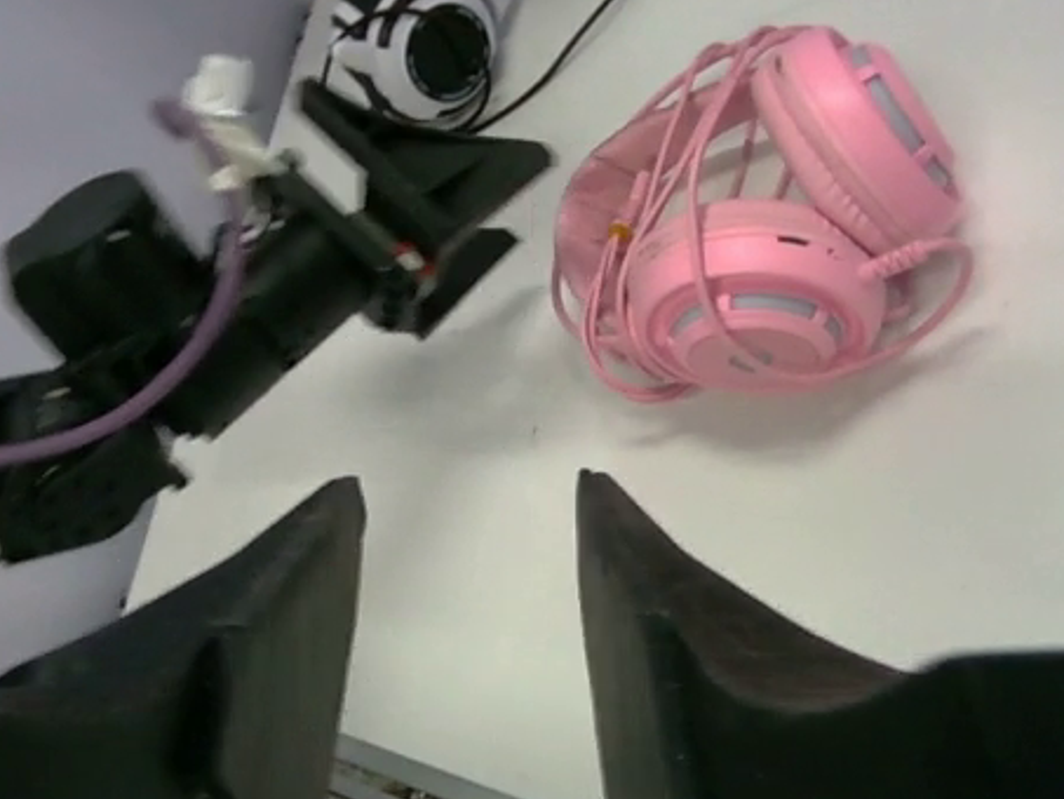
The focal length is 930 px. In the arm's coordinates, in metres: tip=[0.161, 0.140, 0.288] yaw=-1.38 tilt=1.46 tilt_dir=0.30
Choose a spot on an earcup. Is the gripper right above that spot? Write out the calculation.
Earcup: at (853, 128)
Where the gripper would land: (1018, 728)
Gap right in the image ≈ 0.029 m, after correcting for the viewing angle (in raw pixels, the point is left of the landing spot)
Gap up in the image ≈ 0.188 m
Image right, in the arm's axes = (cos(yaw), sin(yaw)) = (cos(-1.38), sin(-1.38)) = (0.190, -0.982)
Image up, in the arm's axes = (-sin(yaw), cos(yaw)) = (0.982, 0.190)
Move = gap right · image right + gap up · image up = 0.029 · (0.190, -0.982) + 0.188 · (0.982, 0.190) = (0.190, 0.007) m
Target = tip + move = (0.161, 0.140) + (0.190, 0.007) = (0.351, 0.147) m
Length of the move = √(0.190² + 0.007²) = 0.190 m
Lined up (within 0.02 m)? 0.190 ≥ 0.02, so no
